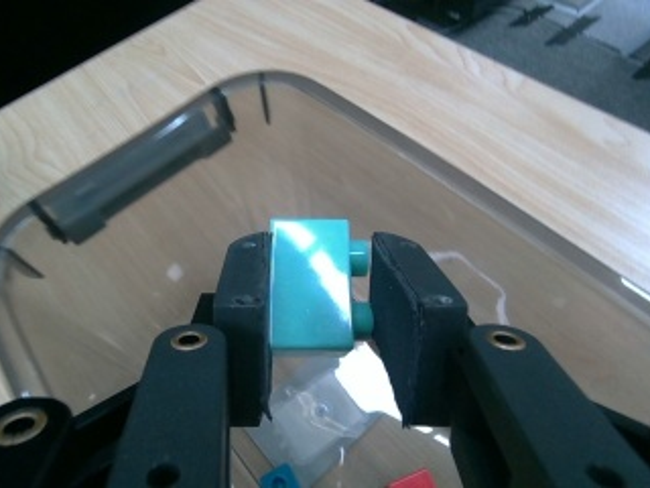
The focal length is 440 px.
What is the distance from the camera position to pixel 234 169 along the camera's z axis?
23.2 centimetres

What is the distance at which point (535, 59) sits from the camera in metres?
1.349

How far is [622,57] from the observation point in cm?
133.9

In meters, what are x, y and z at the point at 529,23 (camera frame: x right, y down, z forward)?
(0.638, -0.695, 1.446)

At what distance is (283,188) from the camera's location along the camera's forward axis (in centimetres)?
25.2

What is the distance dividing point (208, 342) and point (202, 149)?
16.1cm

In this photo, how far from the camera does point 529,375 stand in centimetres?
6.4

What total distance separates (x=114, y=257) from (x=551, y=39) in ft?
5.113

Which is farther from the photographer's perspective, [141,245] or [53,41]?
[53,41]

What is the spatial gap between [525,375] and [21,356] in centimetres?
14.7

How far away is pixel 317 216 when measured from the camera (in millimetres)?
257

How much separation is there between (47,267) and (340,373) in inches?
6.38

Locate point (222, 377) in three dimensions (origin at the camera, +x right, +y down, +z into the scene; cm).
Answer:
(-1.5, 1.9, 6.1)

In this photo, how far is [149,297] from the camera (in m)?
0.246

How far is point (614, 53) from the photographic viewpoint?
134.8 centimetres

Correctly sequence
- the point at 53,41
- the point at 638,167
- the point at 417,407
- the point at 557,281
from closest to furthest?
the point at 417,407 → the point at 557,281 → the point at 638,167 → the point at 53,41

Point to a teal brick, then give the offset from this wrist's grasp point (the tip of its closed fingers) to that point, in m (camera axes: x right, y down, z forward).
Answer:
(309,283), offset (-0.002, 0.003, -0.010)

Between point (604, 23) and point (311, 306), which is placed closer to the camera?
point (311, 306)
